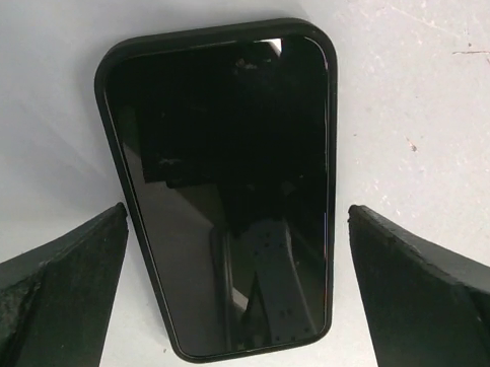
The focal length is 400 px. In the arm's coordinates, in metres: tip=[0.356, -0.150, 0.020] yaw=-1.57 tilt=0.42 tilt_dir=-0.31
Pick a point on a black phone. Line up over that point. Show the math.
Black phone: pixel (219, 114)
Where the gripper would land: (236, 210)
Gap right in the image: about -0.005 m
Gap up in the image: about 0.040 m
Image right, in the arm's axes = (cos(yaw), sin(yaw)) = (cos(-1.57), sin(-1.57)) = (0.001, -1.000)
Image up, in the arm's axes = (-sin(yaw), cos(yaw)) = (1.000, 0.001)
Move = gap right * image right + gap up * image up = -0.005 * (0.001, -1.000) + 0.040 * (1.000, 0.001) = (0.040, 0.005) m
Goal = tip + move = (0.356, -0.150) + (0.040, 0.005) = (0.396, -0.145) m
Distance to move = sqrt(0.040^2 + 0.005^2) = 0.040 m
Lined up to begin with (within 0.02 m)? 0.040 >= 0.02, so no
